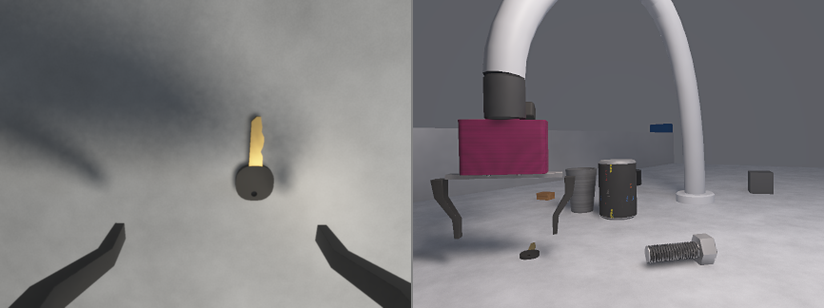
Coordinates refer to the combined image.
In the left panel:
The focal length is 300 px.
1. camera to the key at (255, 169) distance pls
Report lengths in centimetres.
19.0 cm.
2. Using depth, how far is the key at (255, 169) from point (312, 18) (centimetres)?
9.2 cm.
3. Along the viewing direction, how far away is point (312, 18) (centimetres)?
16.5 cm.
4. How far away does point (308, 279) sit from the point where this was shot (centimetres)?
22.1 cm.
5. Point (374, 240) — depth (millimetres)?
210 mm.
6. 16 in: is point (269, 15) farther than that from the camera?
Nope.
